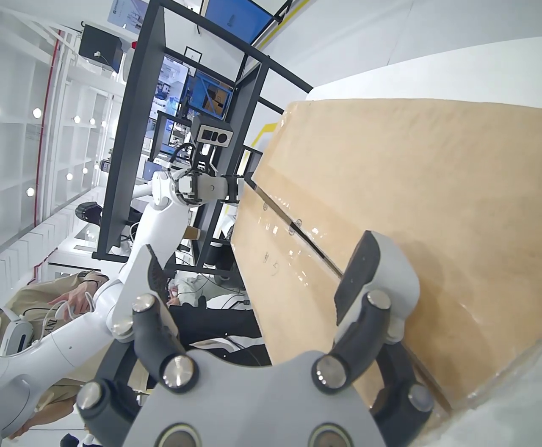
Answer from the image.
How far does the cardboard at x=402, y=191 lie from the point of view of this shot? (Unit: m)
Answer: Its depth is about 0.114 metres.
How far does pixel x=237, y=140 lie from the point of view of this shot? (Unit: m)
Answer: Its depth is about 0.688 metres.
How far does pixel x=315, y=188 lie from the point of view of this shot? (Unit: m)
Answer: Its depth is about 0.176 metres.
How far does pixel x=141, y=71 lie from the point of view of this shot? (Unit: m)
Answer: Its depth is about 0.537 metres.
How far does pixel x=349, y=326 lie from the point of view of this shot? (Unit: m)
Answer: Its depth is about 0.071 metres.
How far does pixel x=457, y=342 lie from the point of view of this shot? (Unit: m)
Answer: Its depth is about 0.079 metres.
